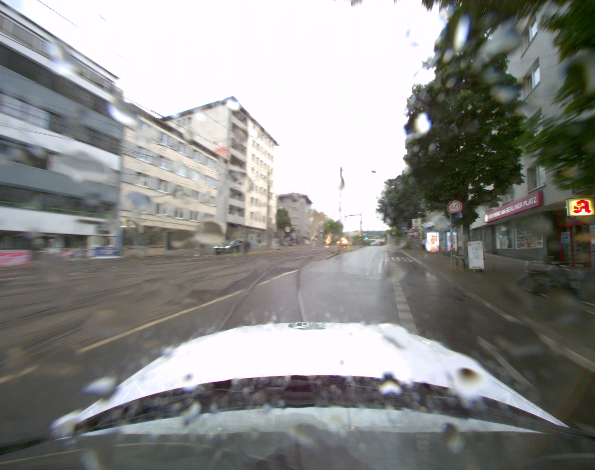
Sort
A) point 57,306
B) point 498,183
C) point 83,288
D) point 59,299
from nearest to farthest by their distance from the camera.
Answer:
1. point 57,306
2. point 59,299
3. point 83,288
4. point 498,183

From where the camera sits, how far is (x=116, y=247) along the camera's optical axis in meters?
19.5

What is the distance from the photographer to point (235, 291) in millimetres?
6547

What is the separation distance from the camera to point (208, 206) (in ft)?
111

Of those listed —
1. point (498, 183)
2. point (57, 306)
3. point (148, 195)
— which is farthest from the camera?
point (148, 195)

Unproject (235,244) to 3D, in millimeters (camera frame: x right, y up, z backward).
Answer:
(-6870, -1067, -25446)

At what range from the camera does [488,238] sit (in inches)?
785

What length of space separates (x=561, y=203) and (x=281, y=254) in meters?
19.2

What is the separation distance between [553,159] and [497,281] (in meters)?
4.57

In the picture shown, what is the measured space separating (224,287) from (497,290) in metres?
7.79

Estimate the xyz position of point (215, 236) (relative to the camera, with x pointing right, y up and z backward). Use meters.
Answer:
(-13.05, -0.18, -37.15)

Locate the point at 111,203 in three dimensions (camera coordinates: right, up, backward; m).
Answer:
(-17.44, 2.89, -22.00)

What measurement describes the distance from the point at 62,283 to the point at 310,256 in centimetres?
1402

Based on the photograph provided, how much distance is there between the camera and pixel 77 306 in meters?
5.20

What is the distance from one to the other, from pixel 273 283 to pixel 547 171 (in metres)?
7.01

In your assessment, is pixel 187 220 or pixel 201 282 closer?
pixel 201 282

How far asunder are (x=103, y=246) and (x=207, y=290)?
68.8 ft

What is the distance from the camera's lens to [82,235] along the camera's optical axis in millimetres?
20977

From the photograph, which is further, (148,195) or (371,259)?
(148,195)

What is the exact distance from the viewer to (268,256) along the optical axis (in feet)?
64.0

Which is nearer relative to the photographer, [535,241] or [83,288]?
[83,288]

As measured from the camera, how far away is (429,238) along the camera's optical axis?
2085cm

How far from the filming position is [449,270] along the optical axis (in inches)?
409
